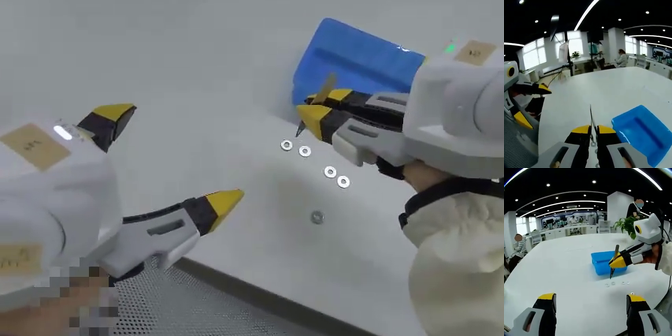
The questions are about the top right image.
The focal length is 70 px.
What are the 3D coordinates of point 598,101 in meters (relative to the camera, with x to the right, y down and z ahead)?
(0.048, 0.074, 0.314)

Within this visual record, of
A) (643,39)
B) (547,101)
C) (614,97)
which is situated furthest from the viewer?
(643,39)

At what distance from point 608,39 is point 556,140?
5.24 metres

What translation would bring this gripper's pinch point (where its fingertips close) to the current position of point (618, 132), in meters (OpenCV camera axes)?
(0.057, 0.038, 0.011)

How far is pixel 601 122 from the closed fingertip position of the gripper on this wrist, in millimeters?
108

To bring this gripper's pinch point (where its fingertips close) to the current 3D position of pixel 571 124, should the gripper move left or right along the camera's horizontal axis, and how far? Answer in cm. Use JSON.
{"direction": "left", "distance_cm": 6.8}

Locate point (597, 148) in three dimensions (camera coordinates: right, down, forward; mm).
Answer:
(20, 160, 132)

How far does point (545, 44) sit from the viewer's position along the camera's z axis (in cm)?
344.3

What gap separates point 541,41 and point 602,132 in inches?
197.51

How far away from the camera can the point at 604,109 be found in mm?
265

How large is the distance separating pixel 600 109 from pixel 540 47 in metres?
4.86

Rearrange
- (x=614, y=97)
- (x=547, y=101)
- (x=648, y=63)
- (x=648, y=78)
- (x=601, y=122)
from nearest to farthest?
(x=601, y=122), (x=614, y=97), (x=547, y=101), (x=648, y=78), (x=648, y=63)

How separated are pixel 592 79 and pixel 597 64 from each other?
1864mm

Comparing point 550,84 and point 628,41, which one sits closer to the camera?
point 550,84

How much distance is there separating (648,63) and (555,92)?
3.03m

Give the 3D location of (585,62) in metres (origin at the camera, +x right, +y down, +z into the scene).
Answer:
(-0.079, -0.620, 2.039)

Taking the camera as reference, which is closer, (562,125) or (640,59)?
(562,125)

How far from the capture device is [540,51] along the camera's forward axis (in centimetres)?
344.2

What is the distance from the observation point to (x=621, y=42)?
3.41 metres

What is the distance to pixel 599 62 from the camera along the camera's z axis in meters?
2.34

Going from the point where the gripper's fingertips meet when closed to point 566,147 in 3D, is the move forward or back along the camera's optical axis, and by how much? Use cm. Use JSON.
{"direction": "back", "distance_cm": 7.6}

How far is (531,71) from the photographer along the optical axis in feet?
9.94

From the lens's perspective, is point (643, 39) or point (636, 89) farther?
point (643, 39)

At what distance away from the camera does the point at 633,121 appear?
181 mm

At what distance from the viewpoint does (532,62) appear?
3471 millimetres

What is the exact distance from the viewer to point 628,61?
2841 millimetres

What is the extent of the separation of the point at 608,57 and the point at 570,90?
15.615 feet
